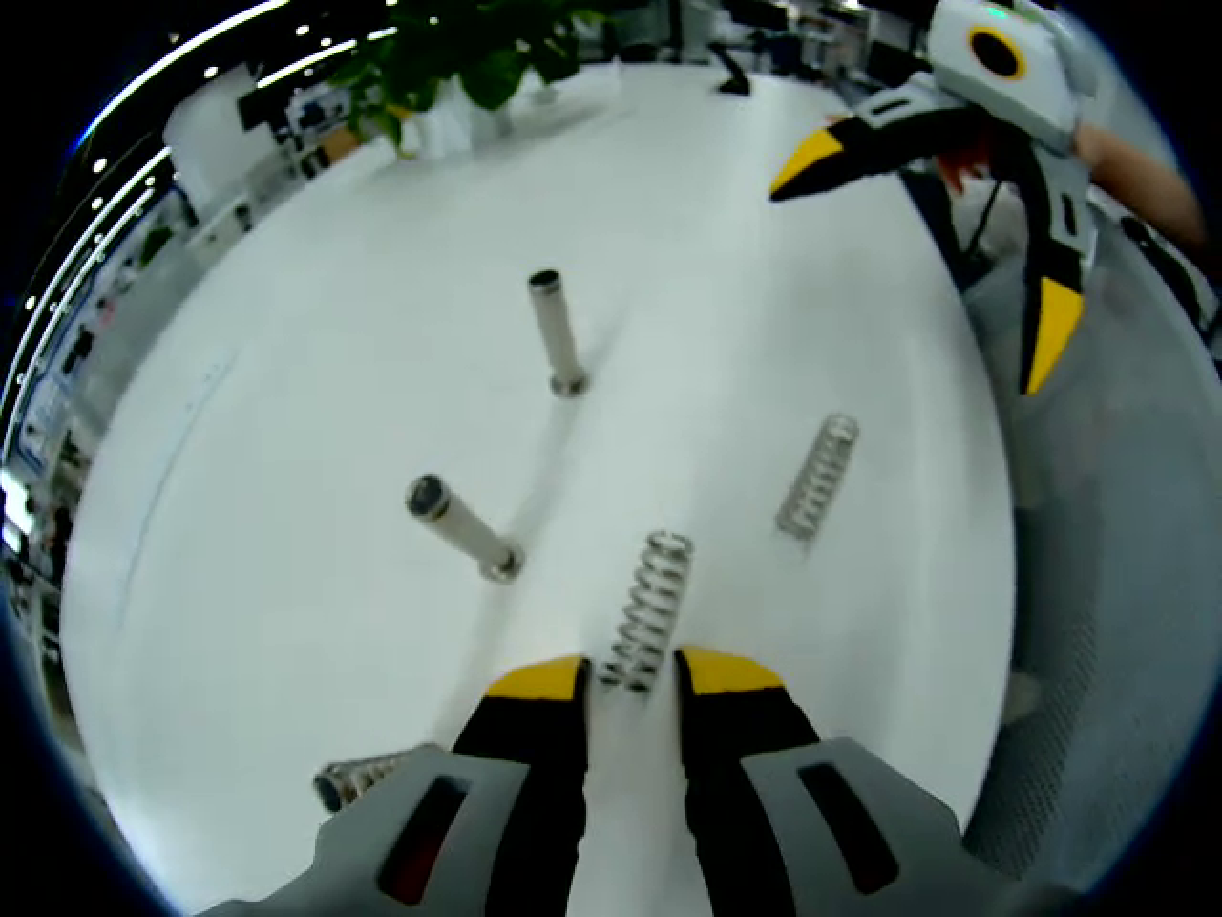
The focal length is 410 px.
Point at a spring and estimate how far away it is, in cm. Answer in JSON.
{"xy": [659, 581], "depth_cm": 13.2}
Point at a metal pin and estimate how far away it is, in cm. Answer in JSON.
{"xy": [569, 381], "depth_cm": 16.7}
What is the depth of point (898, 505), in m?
0.138
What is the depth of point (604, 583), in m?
0.133
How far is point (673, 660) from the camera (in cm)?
11.8
